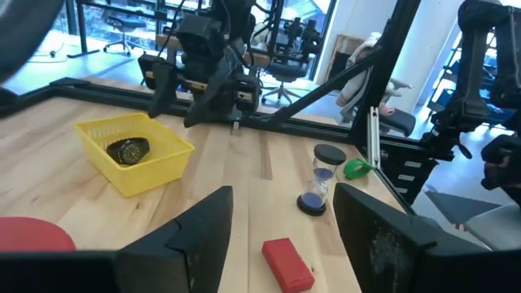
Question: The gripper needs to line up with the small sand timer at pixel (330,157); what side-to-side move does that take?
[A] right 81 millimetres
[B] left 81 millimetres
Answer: A

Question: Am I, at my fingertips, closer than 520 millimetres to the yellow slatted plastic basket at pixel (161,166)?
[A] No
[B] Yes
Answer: B

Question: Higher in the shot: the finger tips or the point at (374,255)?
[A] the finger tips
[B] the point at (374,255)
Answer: A

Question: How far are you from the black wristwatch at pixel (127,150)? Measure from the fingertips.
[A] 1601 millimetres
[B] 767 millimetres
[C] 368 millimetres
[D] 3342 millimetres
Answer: C

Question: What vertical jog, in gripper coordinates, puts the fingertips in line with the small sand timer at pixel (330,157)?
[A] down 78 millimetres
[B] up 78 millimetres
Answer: A

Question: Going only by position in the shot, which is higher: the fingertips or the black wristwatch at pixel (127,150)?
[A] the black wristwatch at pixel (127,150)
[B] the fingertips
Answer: A

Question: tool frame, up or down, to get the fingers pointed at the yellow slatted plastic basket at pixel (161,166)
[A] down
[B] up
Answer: A

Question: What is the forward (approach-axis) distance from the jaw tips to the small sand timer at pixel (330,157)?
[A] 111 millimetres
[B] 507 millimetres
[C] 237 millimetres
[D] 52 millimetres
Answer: C

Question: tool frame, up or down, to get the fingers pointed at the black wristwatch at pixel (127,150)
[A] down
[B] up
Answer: A

